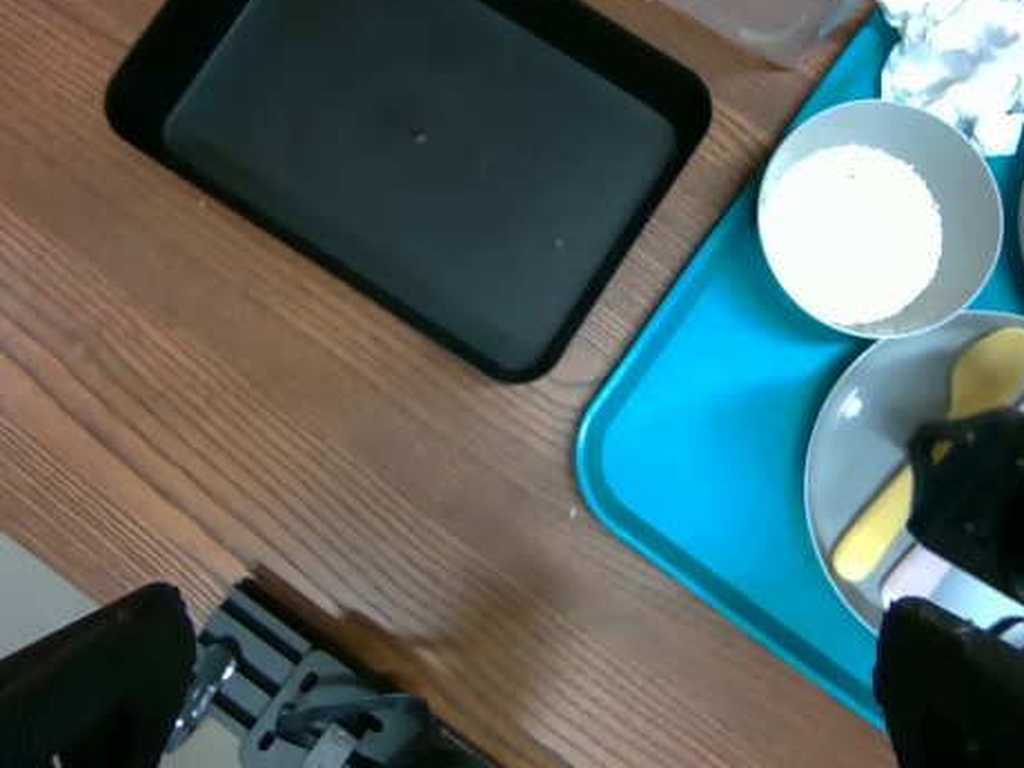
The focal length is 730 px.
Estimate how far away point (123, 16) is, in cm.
40.8
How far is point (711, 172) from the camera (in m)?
0.403
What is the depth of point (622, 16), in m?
0.409
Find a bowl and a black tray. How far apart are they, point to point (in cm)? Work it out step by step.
Bowl: pixel (887, 125), depth ≈ 37.0 cm
Black tray: pixel (468, 185), depth ≈ 40.0 cm
Gap in the image plane ≈ 21.9 cm
Depth gap = 40.0 - 37.0 = 3.0 cm
Straight-line distance = √(gap in the image plane² + depth gap²) = √(21.9² + 3.0²) = 22.1 cm
